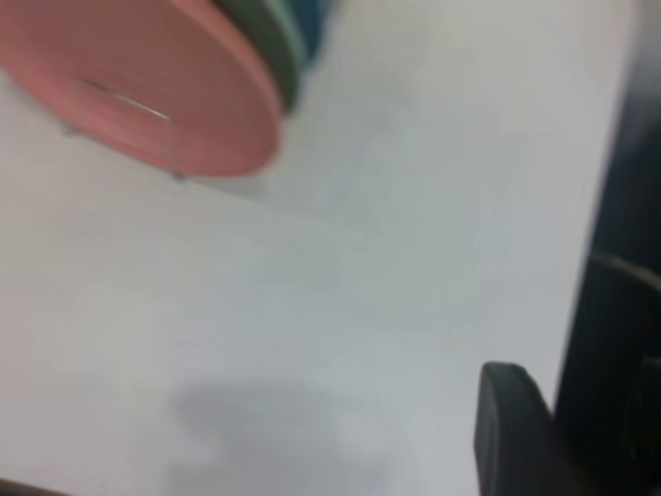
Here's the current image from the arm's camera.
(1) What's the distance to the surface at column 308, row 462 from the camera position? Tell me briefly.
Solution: Roughly 47.2 cm.
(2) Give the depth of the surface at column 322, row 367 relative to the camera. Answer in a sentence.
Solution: I'd say 48.9 cm.
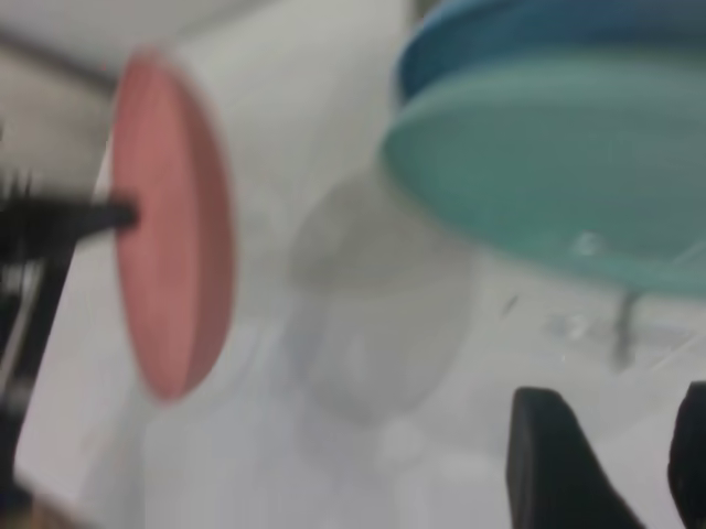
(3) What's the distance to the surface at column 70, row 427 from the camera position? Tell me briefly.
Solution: Roughly 75.1 cm.
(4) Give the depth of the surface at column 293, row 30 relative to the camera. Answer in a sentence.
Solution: I'd say 65.2 cm.
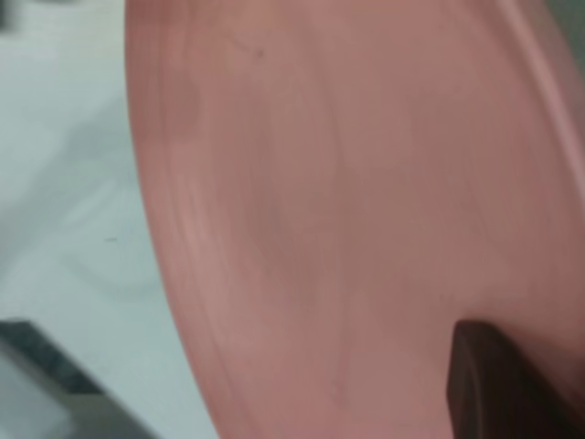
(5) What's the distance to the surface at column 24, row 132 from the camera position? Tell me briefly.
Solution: Roughly 50.1 cm.
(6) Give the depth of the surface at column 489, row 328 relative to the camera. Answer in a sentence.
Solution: I'd say 12.6 cm.
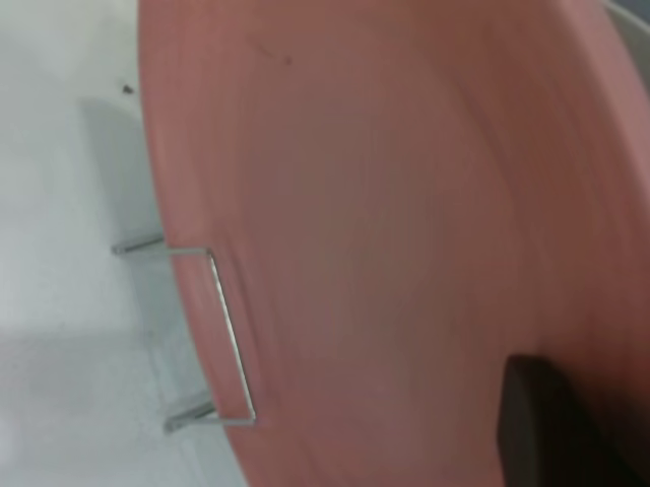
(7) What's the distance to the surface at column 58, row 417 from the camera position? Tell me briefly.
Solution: Roughly 26.9 cm.
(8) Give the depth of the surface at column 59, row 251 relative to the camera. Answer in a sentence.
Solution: I'd say 27.8 cm.
